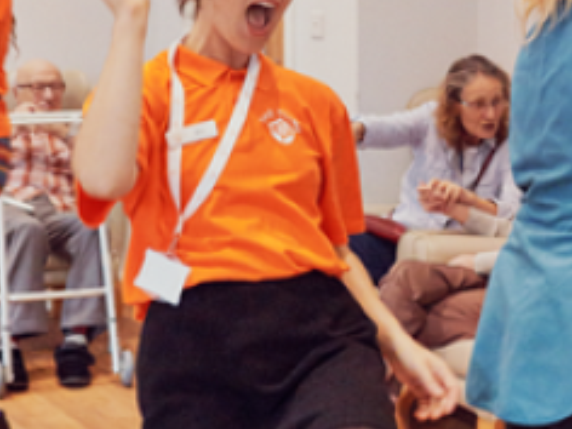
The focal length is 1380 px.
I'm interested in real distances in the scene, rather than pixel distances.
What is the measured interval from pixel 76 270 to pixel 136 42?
11.9ft

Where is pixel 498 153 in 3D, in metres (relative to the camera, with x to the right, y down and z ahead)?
(0.64, -0.18, 4.13)

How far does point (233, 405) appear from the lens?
1819 mm

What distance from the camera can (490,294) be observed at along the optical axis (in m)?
1.98

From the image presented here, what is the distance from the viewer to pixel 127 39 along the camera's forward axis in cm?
174

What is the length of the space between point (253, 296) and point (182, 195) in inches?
6.4

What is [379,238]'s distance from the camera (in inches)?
171

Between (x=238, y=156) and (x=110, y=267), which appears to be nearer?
(x=238, y=156)

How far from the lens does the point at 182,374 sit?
182 cm

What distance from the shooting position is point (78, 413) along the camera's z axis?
15.3 feet

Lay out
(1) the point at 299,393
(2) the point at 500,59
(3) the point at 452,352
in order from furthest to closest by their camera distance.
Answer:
1. (2) the point at 500,59
2. (3) the point at 452,352
3. (1) the point at 299,393

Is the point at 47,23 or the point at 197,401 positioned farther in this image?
the point at 47,23

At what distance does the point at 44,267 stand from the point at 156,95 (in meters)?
3.49

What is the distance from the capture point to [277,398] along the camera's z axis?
181 centimetres

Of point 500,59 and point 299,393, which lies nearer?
point 299,393

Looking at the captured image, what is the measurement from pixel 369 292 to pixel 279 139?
27 cm

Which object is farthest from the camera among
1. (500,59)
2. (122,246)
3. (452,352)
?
(122,246)

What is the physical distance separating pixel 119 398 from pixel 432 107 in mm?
1513

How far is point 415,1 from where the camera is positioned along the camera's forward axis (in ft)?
16.8

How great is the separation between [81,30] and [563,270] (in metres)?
5.13

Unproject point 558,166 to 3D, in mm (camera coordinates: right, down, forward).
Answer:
(363, -65, 1816)

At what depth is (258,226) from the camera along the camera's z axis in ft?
6.04

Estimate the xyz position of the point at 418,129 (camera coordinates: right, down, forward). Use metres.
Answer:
(0.42, -0.27, 4.34)
